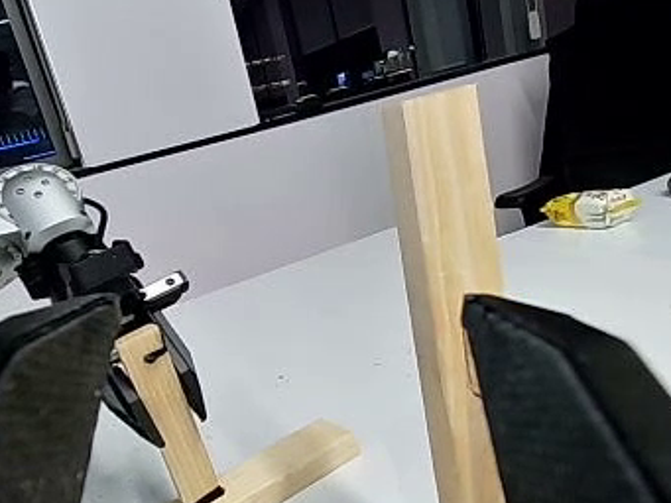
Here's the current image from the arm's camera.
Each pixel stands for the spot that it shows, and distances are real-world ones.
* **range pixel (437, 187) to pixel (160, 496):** 31.1 centimetres
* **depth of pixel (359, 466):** 39.4 centimetres
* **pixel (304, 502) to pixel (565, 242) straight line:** 52.2 centimetres
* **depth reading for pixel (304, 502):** 37.1 centimetres
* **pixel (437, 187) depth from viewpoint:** 23.4 centimetres
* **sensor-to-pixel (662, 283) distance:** 57.5 centimetres
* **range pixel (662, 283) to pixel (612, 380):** 57.7 centimetres
